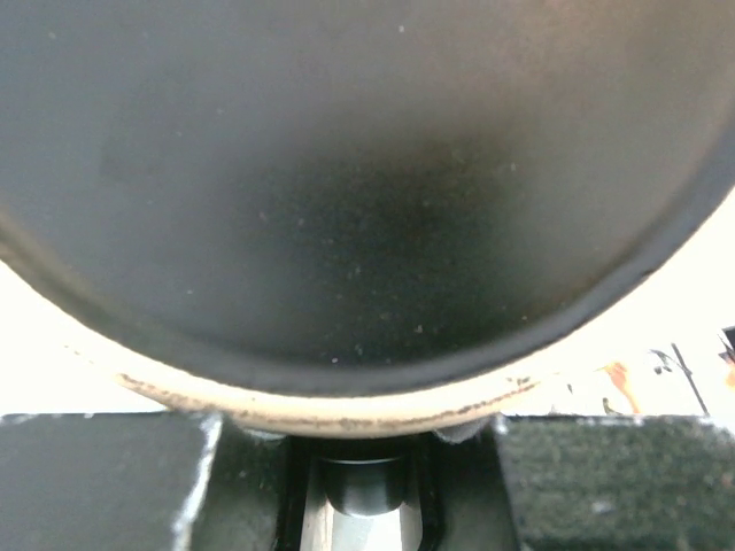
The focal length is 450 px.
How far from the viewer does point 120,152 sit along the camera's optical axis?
0.061m

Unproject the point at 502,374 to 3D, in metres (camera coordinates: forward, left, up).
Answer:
(0.061, -0.018, -0.013)

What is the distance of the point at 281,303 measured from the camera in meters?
0.062

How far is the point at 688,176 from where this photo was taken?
56 mm

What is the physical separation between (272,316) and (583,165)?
4.6 cm

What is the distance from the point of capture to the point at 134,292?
6.3 cm

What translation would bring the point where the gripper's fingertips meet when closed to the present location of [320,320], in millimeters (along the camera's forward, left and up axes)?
(-87, 5, 12)

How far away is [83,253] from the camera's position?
62mm

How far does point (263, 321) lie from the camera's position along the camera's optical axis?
0.206 ft

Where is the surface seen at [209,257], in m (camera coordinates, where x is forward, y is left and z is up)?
(0.062, 0.023, 0.003)

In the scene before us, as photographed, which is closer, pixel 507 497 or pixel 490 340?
pixel 507 497

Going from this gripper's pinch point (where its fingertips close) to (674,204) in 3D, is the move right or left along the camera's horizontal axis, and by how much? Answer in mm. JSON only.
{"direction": "right", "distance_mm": 41}

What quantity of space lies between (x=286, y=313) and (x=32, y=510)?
0.117 ft

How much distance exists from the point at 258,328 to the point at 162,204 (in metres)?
0.022

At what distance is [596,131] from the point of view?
5.8 centimetres

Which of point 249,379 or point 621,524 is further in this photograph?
point 249,379

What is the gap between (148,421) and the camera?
34 mm

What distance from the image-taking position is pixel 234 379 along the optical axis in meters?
0.062

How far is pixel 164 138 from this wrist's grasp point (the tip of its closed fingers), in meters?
0.099

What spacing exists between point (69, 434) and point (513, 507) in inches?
1.30

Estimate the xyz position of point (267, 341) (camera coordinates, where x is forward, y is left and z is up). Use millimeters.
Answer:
(63, 15, -9)

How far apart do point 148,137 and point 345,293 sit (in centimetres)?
3.5
